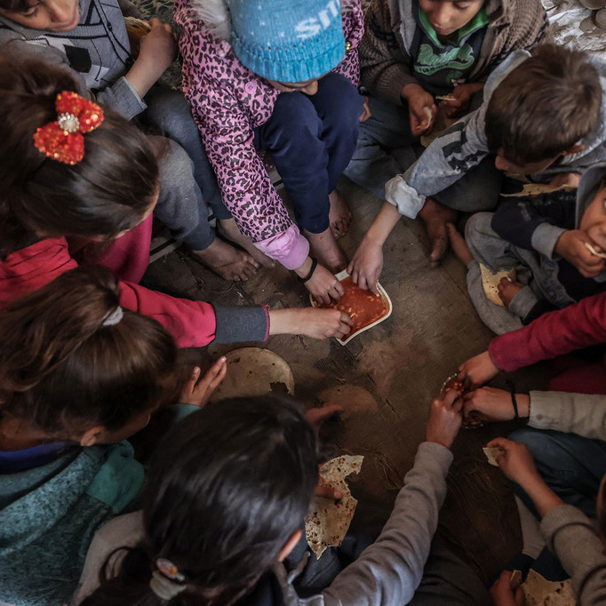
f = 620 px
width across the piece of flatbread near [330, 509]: 64 millimeters
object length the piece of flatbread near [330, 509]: 165 millimeters
